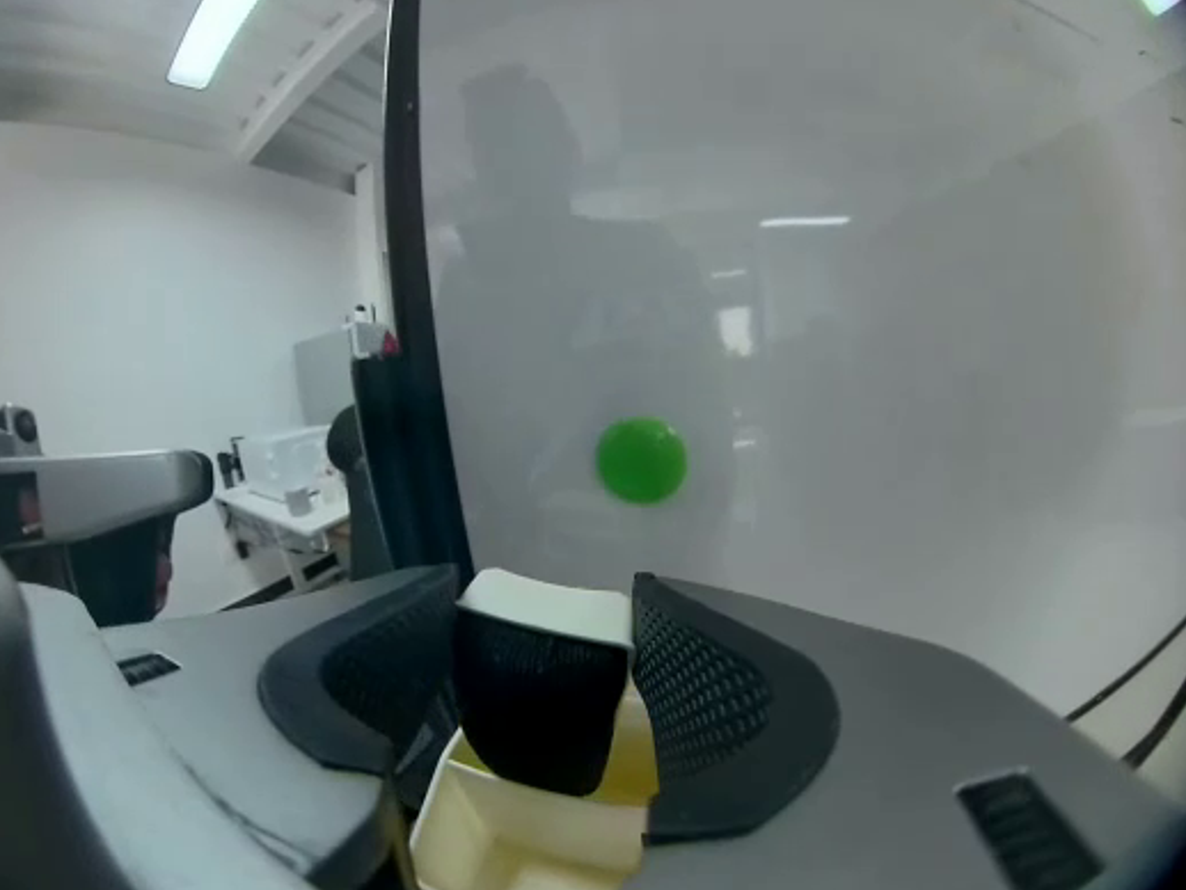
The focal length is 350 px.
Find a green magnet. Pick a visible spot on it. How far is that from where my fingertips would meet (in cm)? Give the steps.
Where the fingertips would meet: at (529, 560), depth ≈ 10.7 cm
Green magnet: at (637, 456), depth ≈ 11.4 cm
Ahead = object depth − fingertip depth = 11.4 − 10.7 = 0.7 cm
Right of the fingertips ≈ 3.6 cm
Down from the fingertips ≈ -3.3 cm
Distance = √(ahead² + right² + down²) = √(0.7² + 3.6² + (-3.3)²) = 4.9 cm
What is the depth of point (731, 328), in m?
0.105
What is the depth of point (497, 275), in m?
0.128
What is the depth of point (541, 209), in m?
0.119
